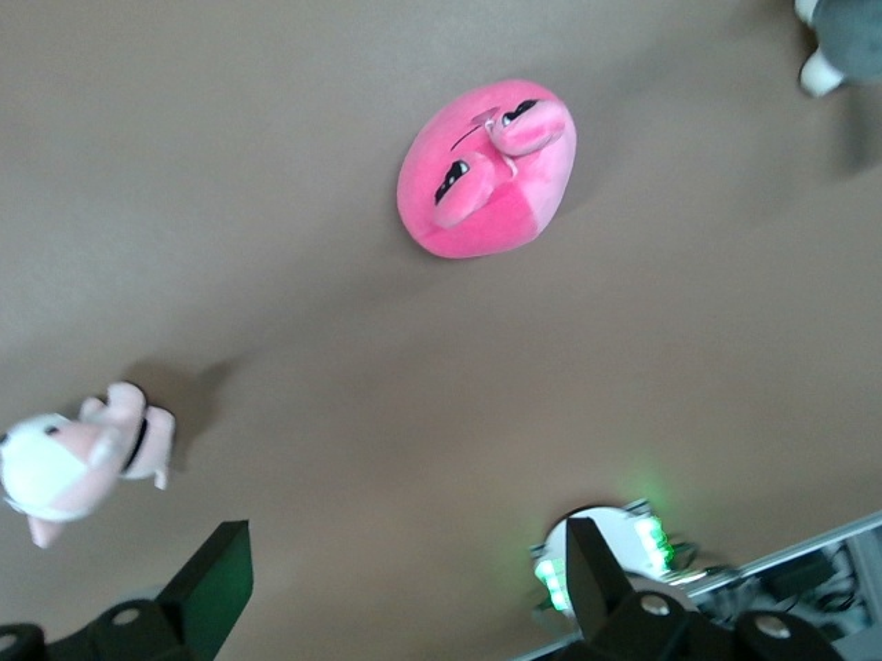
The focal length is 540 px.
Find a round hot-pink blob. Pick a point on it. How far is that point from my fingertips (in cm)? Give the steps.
Where the fingertips would meet: at (409, 526), depth ≈ 16.4 cm
Round hot-pink blob: at (487, 171), depth ≈ 41.5 cm
Forward = object depth − fingertip depth = 41.5 − 16.4 = 25.1 cm
Right of the fingertips ≈ 4.4 cm
Down from the fingertips ≈ -18.5 cm
Distance = √(forward² + right² + down²) = √(25.1² + 4.4² + (-18.5)²) = 31.5 cm
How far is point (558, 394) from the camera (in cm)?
69.9
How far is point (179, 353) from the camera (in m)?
0.662
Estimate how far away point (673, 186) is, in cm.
60.4
